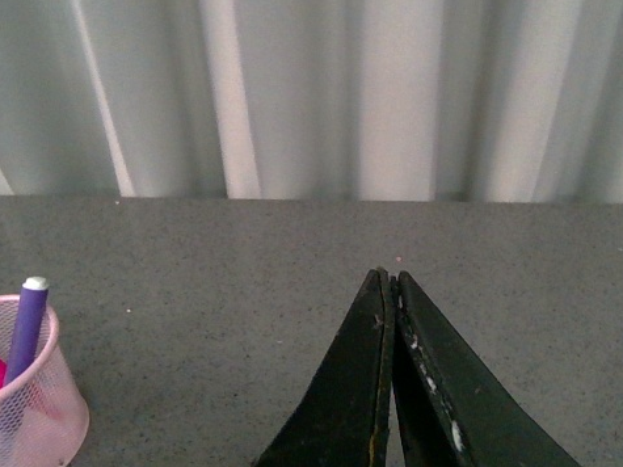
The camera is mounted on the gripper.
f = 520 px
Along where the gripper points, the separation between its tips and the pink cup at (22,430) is 11.1 cm.
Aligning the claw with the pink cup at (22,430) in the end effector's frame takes 19.2 cm left and 21.8 cm down.
